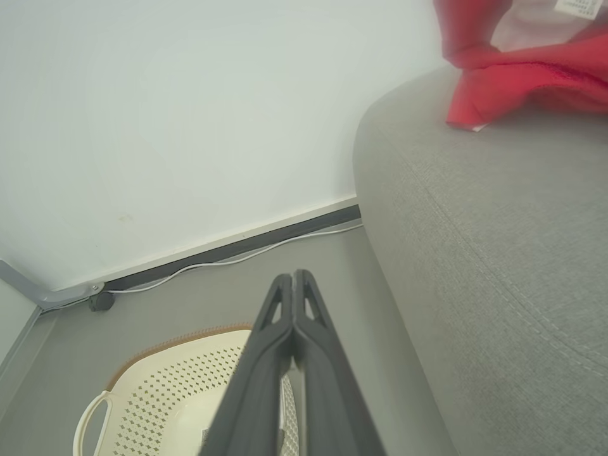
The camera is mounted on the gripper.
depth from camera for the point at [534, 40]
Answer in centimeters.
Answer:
25.1
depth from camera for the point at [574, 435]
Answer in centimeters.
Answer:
16.7
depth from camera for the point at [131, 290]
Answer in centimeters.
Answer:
90.6
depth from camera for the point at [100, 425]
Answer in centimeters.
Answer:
57.5
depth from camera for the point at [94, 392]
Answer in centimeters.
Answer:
65.5
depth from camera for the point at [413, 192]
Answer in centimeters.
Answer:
33.3
